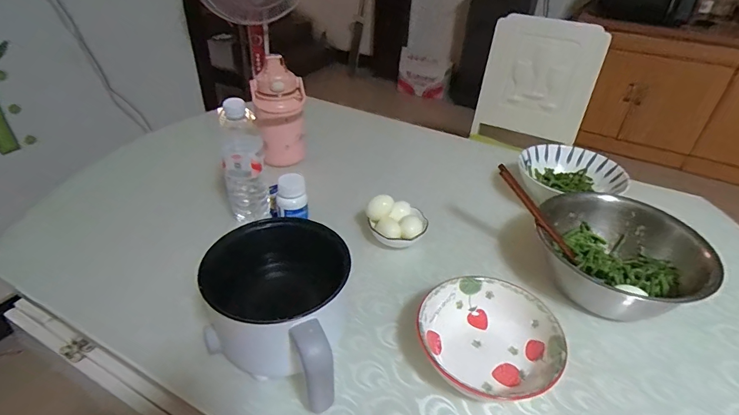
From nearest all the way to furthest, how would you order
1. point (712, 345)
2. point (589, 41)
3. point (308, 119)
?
point (712, 345), point (308, 119), point (589, 41)

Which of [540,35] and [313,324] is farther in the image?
[540,35]

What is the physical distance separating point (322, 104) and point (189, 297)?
32.82 inches

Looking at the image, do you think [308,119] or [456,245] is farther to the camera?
[308,119]

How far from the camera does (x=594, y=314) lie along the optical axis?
623 mm

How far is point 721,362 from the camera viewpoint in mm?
561

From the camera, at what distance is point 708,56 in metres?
2.22

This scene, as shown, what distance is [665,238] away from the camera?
62.6 centimetres

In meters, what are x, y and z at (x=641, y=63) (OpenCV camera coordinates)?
(1.559, -0.828, 2.359)

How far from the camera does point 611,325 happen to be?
0.61m

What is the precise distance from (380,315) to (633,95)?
2543 millimetres

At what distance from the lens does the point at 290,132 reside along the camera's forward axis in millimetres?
887

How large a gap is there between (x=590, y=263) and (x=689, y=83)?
2339 mm

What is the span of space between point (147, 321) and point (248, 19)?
3.526 feet

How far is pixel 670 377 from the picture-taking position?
1.768 ft

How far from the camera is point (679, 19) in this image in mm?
2198

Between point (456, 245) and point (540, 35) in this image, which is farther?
point (540, 35)

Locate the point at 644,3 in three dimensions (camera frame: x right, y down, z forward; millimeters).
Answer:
(1477, -1098, 2208)

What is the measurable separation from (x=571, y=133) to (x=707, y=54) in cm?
140.2

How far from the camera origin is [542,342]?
539 millimetres

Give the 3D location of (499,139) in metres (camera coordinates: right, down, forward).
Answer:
(0.518, -0.274, 1.650)

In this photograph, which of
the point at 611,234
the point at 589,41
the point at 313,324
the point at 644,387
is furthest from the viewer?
the point at 589,41

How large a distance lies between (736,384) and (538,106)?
1.19 meters
